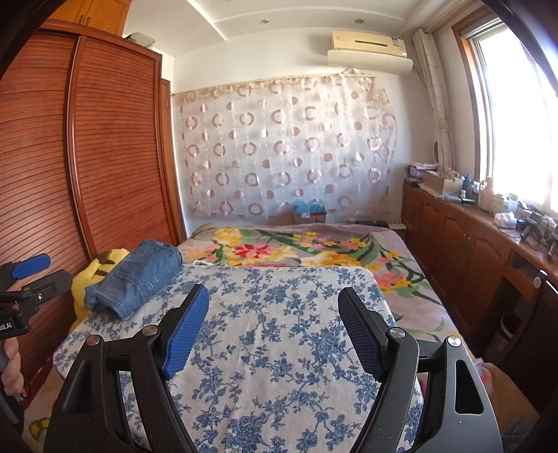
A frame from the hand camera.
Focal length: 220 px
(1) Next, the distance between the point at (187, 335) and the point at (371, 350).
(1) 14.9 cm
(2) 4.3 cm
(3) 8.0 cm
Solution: 3
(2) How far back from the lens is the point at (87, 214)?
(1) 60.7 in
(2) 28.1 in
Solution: 2
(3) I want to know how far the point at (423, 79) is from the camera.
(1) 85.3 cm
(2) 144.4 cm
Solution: 2
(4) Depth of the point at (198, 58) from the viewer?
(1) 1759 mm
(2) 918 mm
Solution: 1
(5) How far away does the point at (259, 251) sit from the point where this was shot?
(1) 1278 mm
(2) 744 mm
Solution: 1
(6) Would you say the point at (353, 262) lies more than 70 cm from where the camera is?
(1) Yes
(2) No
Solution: 1
